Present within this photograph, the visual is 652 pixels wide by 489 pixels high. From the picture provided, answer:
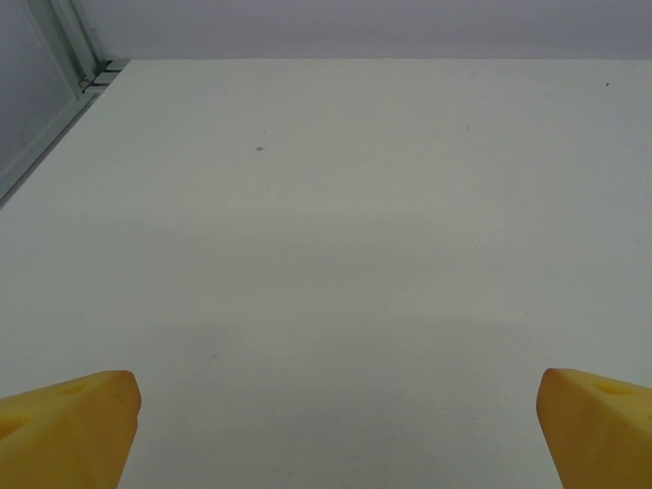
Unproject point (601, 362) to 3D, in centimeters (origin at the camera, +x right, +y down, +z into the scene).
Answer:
(12.2, 5.2, 17.3)

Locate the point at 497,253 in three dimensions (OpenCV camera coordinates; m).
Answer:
(0.095, 0.005, 0.217)

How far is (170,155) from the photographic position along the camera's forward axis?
287 mm

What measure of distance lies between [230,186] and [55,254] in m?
0.11

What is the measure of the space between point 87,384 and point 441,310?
15.4 centimetres

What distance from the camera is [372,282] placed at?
0.21 meters

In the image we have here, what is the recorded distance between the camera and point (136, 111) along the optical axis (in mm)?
331

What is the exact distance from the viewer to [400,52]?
0.40m

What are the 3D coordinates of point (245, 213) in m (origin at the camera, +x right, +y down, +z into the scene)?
(-0.047, -0.019, 0.243)

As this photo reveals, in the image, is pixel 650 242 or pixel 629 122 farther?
pixel 629 122

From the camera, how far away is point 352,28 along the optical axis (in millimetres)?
394

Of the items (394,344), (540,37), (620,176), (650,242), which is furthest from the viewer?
(540,37)

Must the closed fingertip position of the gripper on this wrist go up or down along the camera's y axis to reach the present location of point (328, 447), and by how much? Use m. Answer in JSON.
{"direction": "down", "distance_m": 0.043}

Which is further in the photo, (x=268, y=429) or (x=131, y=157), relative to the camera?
(x=131, y=157)

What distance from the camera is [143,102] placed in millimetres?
342

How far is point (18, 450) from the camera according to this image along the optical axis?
0.06 m

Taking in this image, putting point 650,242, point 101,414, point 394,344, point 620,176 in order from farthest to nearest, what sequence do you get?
1. point 620,176
2. point 650,242
3. point 394,344
4. point 101,414

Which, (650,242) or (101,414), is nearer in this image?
(101,414)

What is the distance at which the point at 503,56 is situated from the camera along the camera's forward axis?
402 millimetres

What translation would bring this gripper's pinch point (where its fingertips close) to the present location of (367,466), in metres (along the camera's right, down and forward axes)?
(0.015, 0.048, 0.055)

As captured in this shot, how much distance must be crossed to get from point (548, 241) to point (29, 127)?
40.3cm

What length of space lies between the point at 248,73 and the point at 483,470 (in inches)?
14.15

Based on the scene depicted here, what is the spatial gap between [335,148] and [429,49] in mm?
196

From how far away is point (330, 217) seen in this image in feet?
0.78

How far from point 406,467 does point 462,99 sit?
0.29 meters

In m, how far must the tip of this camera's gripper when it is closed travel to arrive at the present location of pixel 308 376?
0.08

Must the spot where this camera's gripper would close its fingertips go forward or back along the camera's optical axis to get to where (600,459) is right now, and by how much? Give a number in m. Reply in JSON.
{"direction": "back", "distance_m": 0.020}
